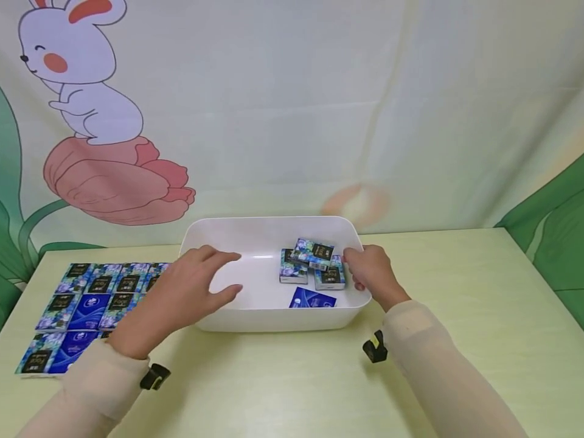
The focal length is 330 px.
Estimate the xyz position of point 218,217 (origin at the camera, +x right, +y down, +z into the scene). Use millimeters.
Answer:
(-144, -2, 628)

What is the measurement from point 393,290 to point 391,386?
0.182 m

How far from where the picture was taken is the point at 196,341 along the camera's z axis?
54.1cm

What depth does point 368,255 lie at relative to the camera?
50.6cm

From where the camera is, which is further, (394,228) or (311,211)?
(394,228)

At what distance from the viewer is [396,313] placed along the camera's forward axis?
0.423 m

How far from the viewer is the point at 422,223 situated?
2.337ft

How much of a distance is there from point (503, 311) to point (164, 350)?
0.607 meters

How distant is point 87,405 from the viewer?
0.295 meters

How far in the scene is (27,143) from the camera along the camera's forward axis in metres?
0.445

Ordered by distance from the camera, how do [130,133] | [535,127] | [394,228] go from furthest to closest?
[394,228]
[535,127]
[130,133]

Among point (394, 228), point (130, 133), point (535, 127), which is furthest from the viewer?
point (394, 228)

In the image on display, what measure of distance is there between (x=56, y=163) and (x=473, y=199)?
2.453ft

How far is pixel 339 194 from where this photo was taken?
62.1cm

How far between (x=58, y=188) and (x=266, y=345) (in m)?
0.456

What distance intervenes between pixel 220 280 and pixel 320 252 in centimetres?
19.5

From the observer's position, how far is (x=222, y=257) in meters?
0.435

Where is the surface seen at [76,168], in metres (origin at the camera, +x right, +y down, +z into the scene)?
(-0.340, -0.089, 0.494)

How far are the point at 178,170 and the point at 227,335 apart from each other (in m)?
0.320

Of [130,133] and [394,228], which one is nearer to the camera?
[130,133]

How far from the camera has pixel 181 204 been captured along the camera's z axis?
0.583 m

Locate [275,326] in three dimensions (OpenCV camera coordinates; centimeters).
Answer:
(-2.8, 20.1, 54.8)

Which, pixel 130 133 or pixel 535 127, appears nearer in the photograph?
pixel 130 133
